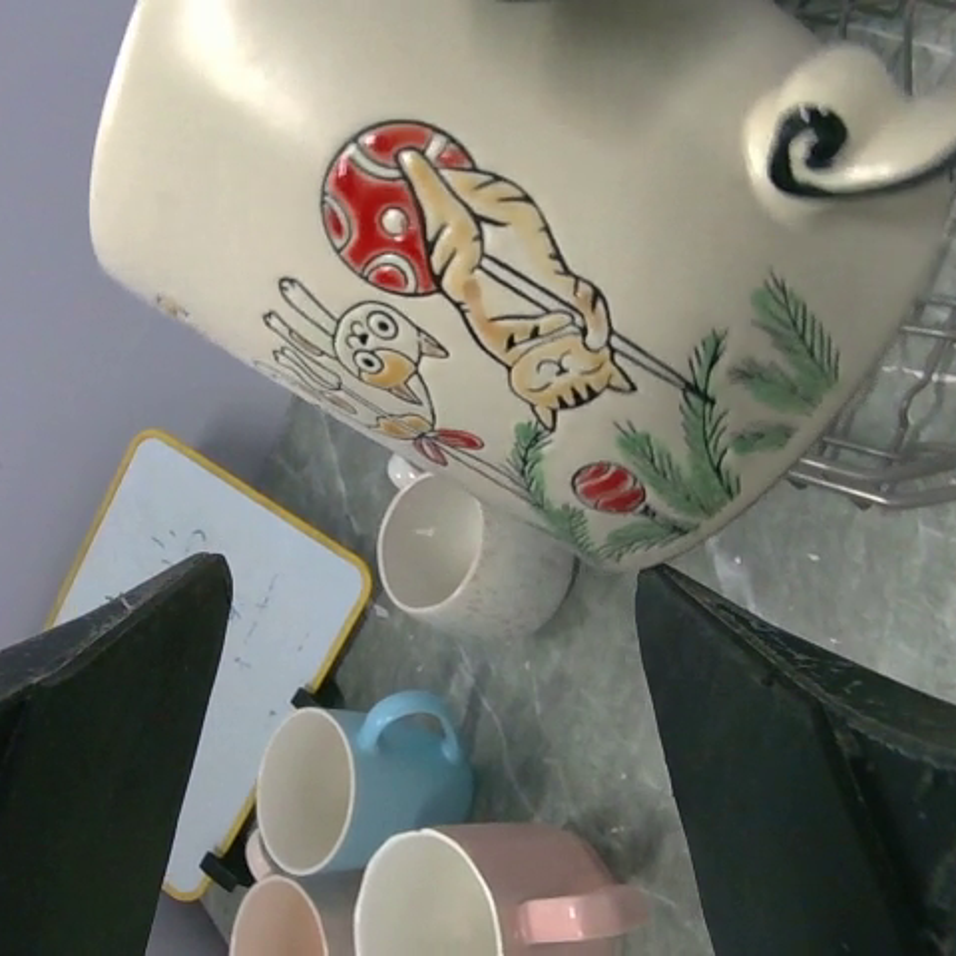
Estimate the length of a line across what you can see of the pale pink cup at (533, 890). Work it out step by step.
True span: about 12.0 cm
Edge pixels: (361, 890), (636, 890)
Apparent span = 636 - 361 = 275 px
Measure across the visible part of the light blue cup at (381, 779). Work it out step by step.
True span: about 11.9 cm
Edge pixels: (258, 801), (468, 765)
Apparent span = sqrt((468 - 258)^2 + (801 - 765)^2) = 213 px
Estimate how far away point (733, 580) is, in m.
0.380
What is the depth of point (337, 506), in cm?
61.7
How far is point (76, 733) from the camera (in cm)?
8.6
